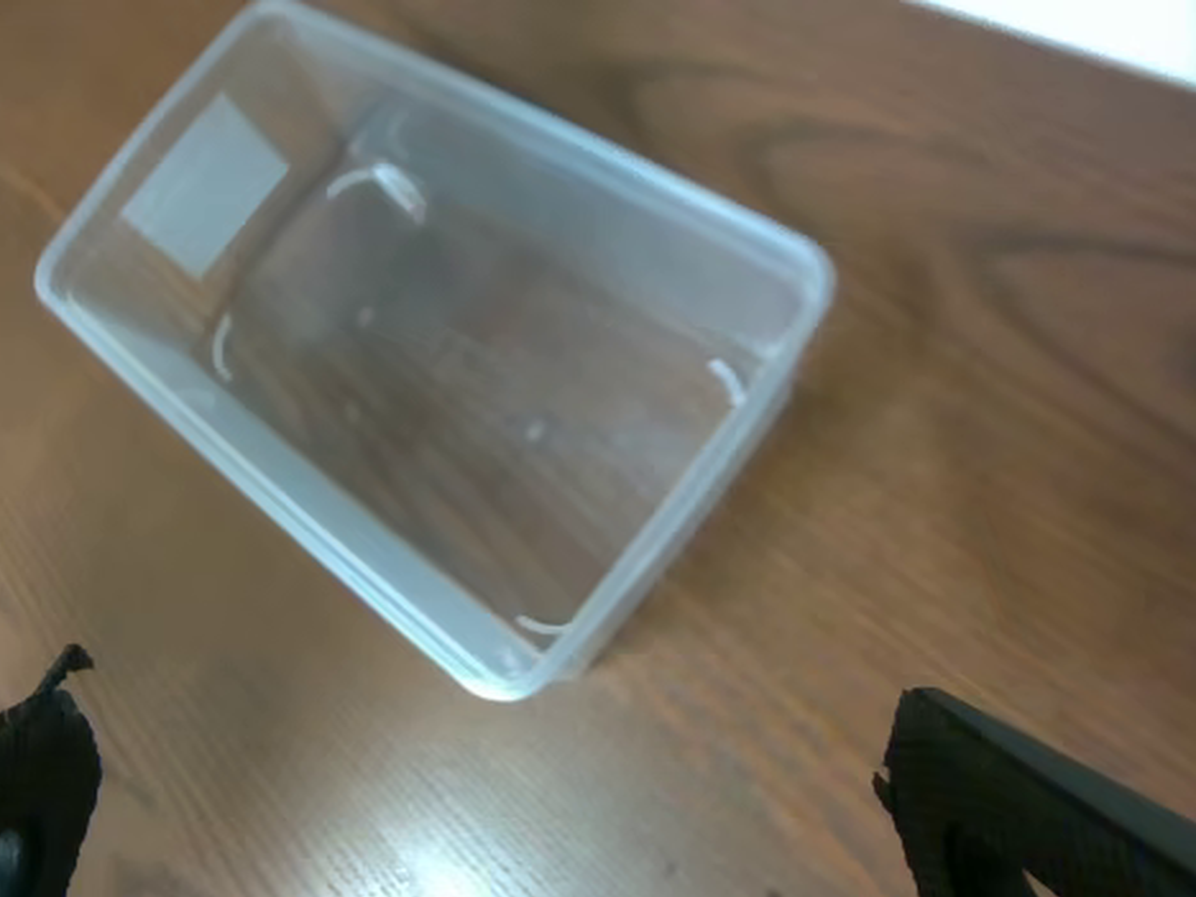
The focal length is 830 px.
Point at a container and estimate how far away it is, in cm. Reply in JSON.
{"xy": [458, 328], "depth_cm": 42.4}
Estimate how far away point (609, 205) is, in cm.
33.8
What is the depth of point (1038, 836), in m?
0.07
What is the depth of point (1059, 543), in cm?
30.9
